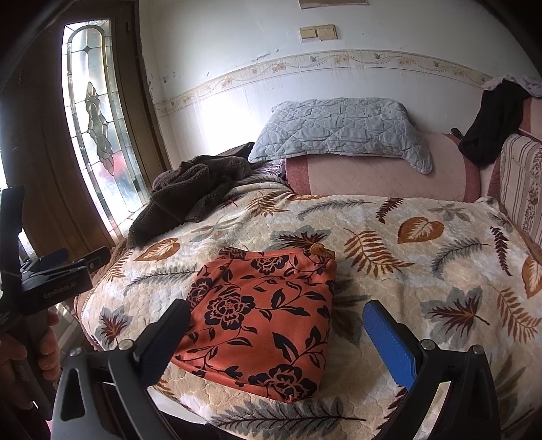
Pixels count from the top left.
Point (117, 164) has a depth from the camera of 856 millimeters.
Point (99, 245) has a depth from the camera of 795 millimeters.
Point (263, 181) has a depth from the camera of 794 millimeters.
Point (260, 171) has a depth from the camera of 835 millimeters.
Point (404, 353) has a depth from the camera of 64 millimeters.
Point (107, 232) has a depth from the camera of 837 millimeters.
